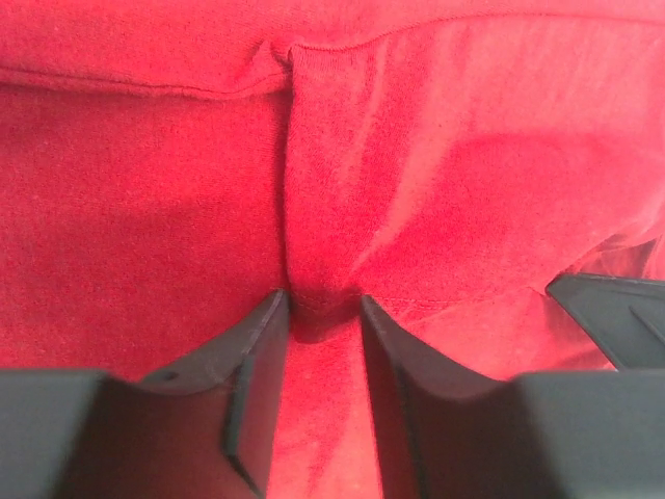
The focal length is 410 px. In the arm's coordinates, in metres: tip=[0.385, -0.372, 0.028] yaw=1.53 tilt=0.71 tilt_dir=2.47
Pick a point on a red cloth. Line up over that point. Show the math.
Red cloth: pixel (428, 156)
Where the gripper would land: (320, 302)
Offset right in the picture ≈ 0.045 m
Offset up in the picture ≈ 0.051 m
Picture right, in the arm's axes = (cos(yaw), sin(yaw)) = (cos(1.53), sin(1.53)) = (0.041, 0.999)
Picture up, in the arm's axes = (-sin(yaw), cos(yaw)) = (-0.999, 0.041)
Move = offset right × picture right + offset up × picture up = 0.045 × (0.041, 0.999) + 0.051 × (-0.999, 0.041) = (-0.049, 0.047) m
Goal = tip + move = (0.385, -0.372) + (-0.049, 0.047) = (0.336, -0.325) m
Length of the move = √((-0.049)² + 0.047²) = 0.068 m
Lined up before moving (within 0.02 m)? 0.068 ≥ 0.02, so no
